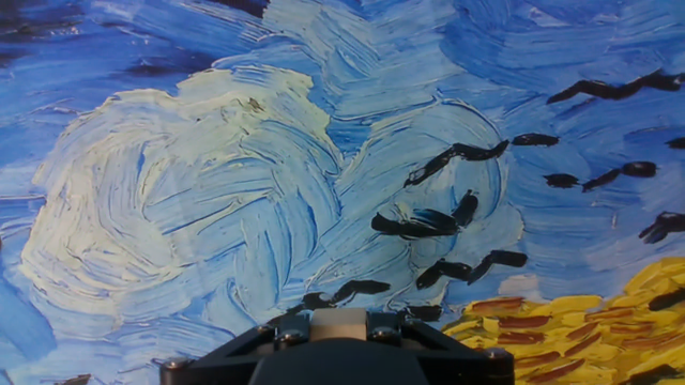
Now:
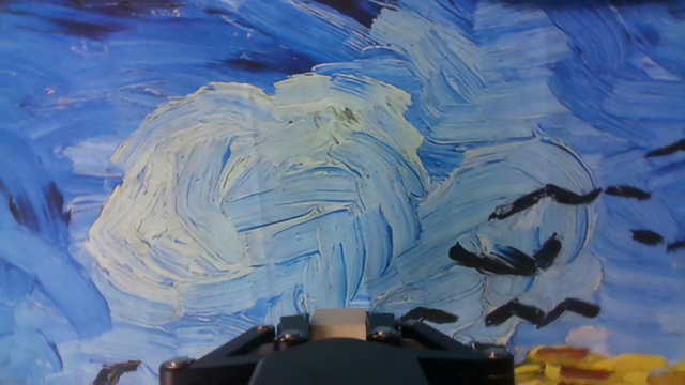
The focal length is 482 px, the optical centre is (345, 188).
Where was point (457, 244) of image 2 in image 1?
[378, 214]
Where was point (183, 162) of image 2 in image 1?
[100, 173]
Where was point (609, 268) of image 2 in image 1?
[529, 216]
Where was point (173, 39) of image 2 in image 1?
[74, 56]
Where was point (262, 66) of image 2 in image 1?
[163, 70]
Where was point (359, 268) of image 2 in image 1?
[286, 253]
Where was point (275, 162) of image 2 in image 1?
[189, 160]
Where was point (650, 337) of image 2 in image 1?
[580, 278]
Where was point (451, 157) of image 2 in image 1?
[359, 132]
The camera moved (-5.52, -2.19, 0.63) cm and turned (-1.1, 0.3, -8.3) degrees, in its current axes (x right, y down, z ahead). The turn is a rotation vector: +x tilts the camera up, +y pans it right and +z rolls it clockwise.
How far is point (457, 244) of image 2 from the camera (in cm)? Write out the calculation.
In image 1: (378, 214)
Lens distortion: small
With the camera's turn undone = (378, 214) rotated by (1.1, -0.3, 8.3) degrees = (372, 209)
Parallax in x = 372 - 457 = -85 px
Pixels from centre = 372 - 345 = 27 px
Depth = (focal length * move right - pixels from centre * move ahead) / parallax = (482 * (-5.52) - 27 * 0.63) / (-85) = (-2660.64 - 17.01) / (-85) = -2677.65 / (-85) = 31.5 cm
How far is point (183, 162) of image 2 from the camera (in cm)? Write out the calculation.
In image 1: (100, 173)
Lens distortion: small
With the camera's turn undone = (100, 173) rotated by (1.1, -0.3, 8.3) degrees = (102, 128)
Parallax in x = 102 - 183 = -81 px
Pixels from centre = 102 - 345 = -243 px
Depth = (focal length * move right - pixels from centre * move ahead) / parallax = (482 * (-5.52) - (-243) * 0.63) / (-81) = (-2660.64 - (-153.09)) / (-81) = -2507.55 / (-81) = 31.0 cm
